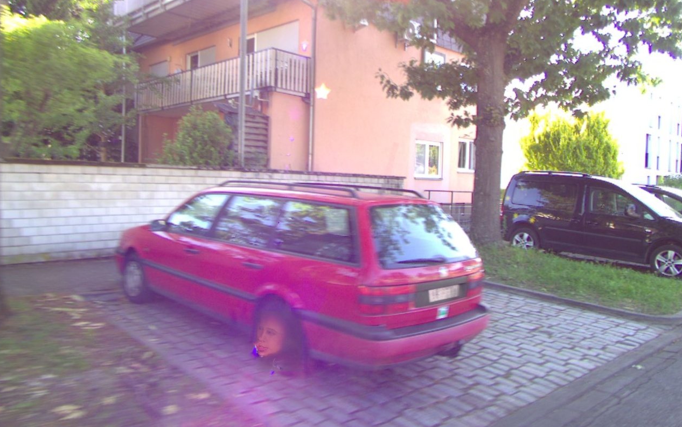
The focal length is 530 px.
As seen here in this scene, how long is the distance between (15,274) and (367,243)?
5.10m

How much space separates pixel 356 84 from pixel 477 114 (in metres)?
7.00

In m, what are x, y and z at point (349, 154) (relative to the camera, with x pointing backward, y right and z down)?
(-16.36, 0.22, -1.73)

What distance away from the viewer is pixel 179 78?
18.1 m

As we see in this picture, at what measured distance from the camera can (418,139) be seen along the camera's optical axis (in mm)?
19173

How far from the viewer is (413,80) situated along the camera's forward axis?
11257mm

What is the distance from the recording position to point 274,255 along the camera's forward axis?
4.30 meters

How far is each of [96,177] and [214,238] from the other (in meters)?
4.00

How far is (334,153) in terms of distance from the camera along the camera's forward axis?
15.9 metres

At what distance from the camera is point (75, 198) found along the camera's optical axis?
7.64 meters

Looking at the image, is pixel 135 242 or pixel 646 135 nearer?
pixel 135 242

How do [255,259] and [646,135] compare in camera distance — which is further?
[646,135]

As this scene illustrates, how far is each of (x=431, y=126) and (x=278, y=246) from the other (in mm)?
15941

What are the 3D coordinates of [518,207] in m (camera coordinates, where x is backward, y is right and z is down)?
(-12.44, 3.90, -0.14)

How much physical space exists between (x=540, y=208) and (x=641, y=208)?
1854mm

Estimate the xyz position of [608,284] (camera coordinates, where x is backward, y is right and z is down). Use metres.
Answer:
(-8.29, 3.82, 0.98)

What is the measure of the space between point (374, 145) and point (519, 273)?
9.08 meters

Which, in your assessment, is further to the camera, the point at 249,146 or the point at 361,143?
the point at 361,143

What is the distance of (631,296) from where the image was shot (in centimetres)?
778

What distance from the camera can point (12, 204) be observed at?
22.9 feet

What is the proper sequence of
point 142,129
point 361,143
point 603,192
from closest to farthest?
point 603,192, point 361,143, point 142,129

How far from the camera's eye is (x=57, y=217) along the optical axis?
24.5 ft

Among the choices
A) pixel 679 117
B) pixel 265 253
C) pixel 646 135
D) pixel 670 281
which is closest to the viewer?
pixel 265 253
